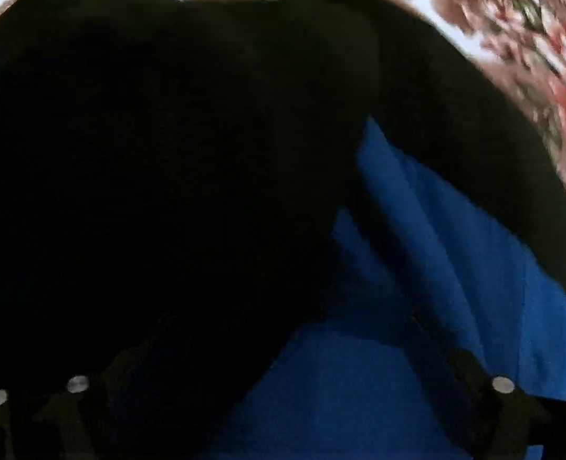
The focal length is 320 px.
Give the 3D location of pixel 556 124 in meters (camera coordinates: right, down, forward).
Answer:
(0.225, -0.089, 0.183)

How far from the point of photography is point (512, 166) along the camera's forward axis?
132mm

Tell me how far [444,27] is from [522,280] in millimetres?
224

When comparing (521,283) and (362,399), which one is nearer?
(362,399)

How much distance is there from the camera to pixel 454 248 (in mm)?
124

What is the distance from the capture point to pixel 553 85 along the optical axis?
0.201 meters

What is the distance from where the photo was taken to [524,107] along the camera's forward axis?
0.186 metres

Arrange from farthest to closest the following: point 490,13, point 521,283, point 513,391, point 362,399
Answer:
1. point 490,13
2. point 521,283
3. point 362,399
4. point 513,391

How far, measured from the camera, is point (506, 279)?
0.393 feet

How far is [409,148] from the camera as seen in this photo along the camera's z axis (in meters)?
0.138

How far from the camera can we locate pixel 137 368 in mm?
84

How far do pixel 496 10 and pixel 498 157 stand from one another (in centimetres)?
27.8

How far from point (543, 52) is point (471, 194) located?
286mm

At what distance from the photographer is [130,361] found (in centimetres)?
8.4

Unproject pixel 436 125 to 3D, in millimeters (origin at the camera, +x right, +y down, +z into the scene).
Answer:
(72, -50, 135)

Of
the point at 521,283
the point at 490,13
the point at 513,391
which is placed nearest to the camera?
the point at 513,391

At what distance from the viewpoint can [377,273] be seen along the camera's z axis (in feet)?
0.382

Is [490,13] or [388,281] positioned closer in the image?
[388,281]

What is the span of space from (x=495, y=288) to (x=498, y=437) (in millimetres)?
83

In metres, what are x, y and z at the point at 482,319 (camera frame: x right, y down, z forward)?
(0.083, 0.037, 0.112)

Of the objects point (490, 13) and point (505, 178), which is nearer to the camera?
point (505, 178)

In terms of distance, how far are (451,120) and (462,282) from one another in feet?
0.252

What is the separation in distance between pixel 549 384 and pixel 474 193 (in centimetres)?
10.4
